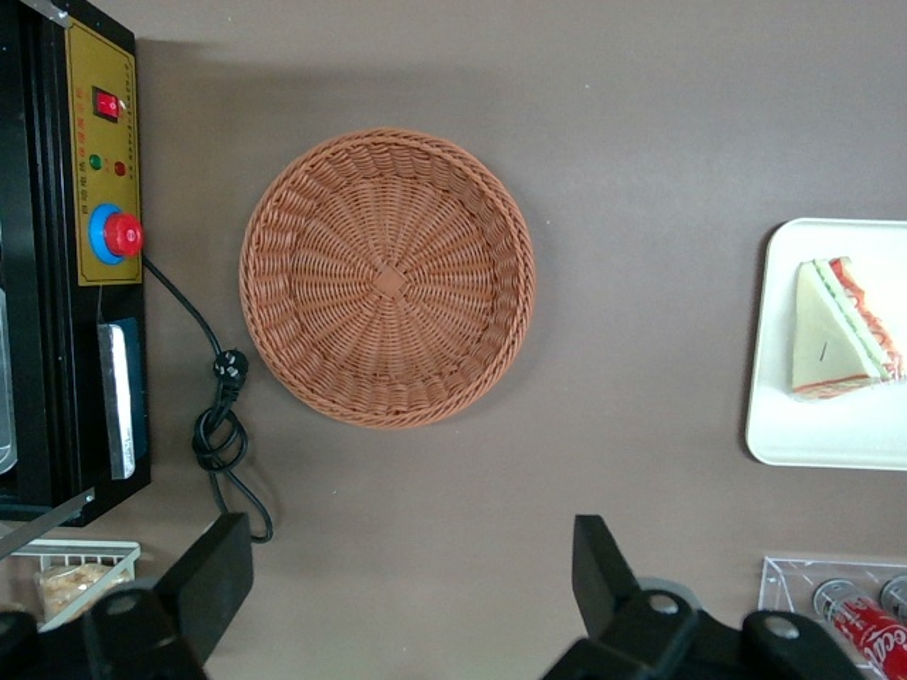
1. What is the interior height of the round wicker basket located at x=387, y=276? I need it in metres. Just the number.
0.045
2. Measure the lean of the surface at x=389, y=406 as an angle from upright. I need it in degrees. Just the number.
37
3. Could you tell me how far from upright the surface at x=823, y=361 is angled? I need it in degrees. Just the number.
1
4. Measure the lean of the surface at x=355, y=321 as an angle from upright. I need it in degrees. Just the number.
87
